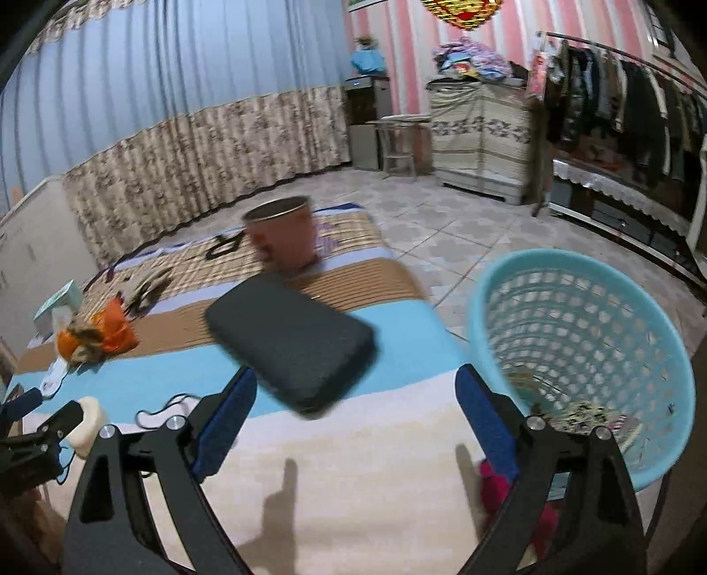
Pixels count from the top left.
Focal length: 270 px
From the camera's point of view, is the point at (x=520, y=133) or the light blue perforated basket at (x=575, y=350) farther away? Tell me briefly. -> Looks like the point at (x=520, y=133).
Please give distance of the point at (x=383, y=361) from the light blue perforated basket at (x=575, y=350). Report lengths in inches. Tell me briefly. -> It's about 11.0 inches.
Which object lies further away from the lens, the point at (x=338, y=376) or the point at (x=203, y=219)? Tell me briefly. -> It would be the point at (x=203, y=219).
Give me the range from the camera to the point at (x=420, y=142). Report lengths in inches. Tell me briefly. -> Roughly 88.4 inches.
Estimate the true distance between the point at (x=313, y=200) and the point at (x=520, y=133). Report lengths in inches. Tell me briefly. -> 63.5 inches or so.
Does the point at (x=313, y=200) appear closer to the camera than the point at (x=447, y=409) in this picture? -> no
